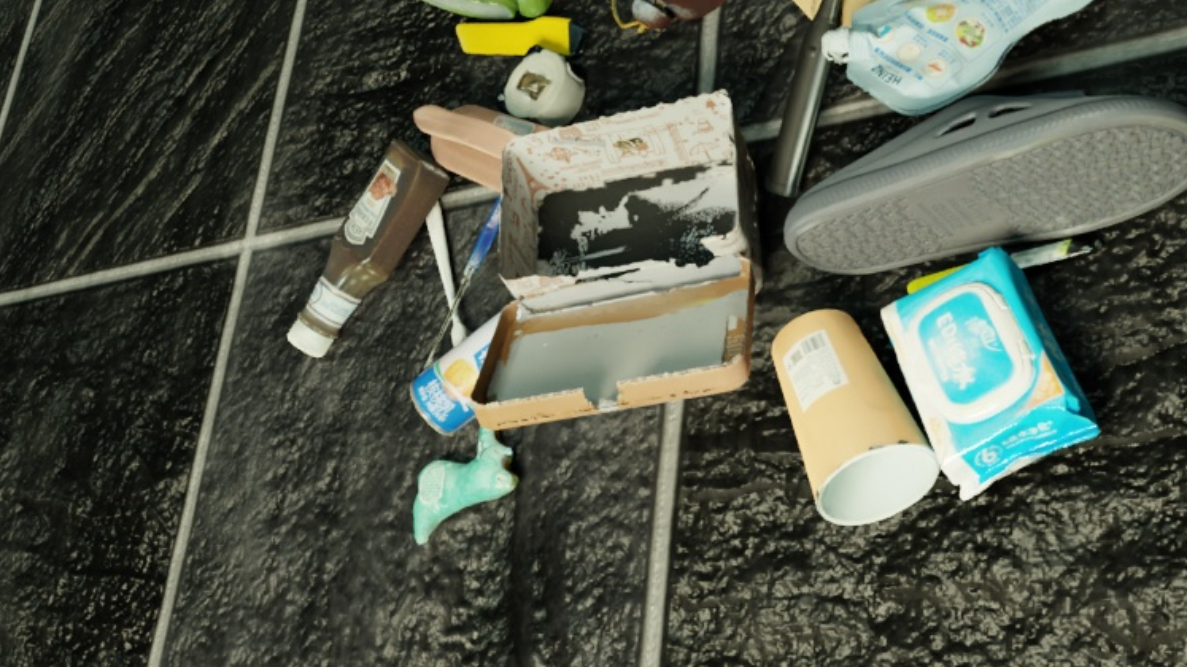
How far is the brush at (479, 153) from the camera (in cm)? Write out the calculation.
Opposite edges: (413, 116), (546, 129)
True span across the view ≈ 10.9 cm
Span in pixels = √((546 − 413)² + (129 − 116)²) = 134 px
Focal length ≈ 1460 px
Depth = focal length × true span ÷ span in pixels = 1460 × 10.9 ÷ 134 = 118.8 cm
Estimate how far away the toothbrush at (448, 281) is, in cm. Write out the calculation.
Opposite edges: (431, 207), (460, 342)
True span across the view ≈ 11.4 cm
Span in pixels = √((460 − 431)² + (342 − 207)²) = 138 px
Depth = focal length × true span ÷ span in pixels = 1460 × 11.4 ÷ 138 = 120.6 cm
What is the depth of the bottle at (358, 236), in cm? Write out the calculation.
Opposite edges: (424, 159), (305, 353)
True span across the view ≈ 19.4 cm
Span in pixels = √((424 − 305)² + (353 − 159)²) = 228 px
Depth = focal length × true span ÷ span in pixels = 1460 × 19.4 ÷ 228 = 124.2 cm
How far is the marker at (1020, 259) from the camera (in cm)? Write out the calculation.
Opposite edges: (905, 288), (1094, 242)
True span across the view ≈ 12.3 cm
Span in pixels = √((1094 − 905)² + (288 − 242)²) = 195 px
Depth = focal length × true span ÷ span in pixels = 1460 × 12.3 ÷ 195 = 92.1 cm
